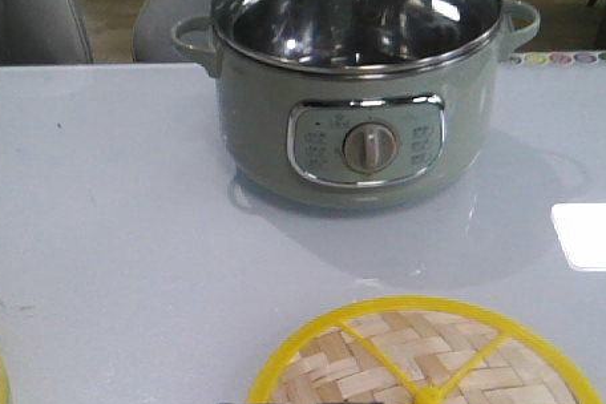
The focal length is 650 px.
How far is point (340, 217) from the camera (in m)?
0.57
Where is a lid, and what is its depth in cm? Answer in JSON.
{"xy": [294, 20], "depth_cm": 60.5}
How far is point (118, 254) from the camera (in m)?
0.55
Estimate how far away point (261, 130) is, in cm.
52.2
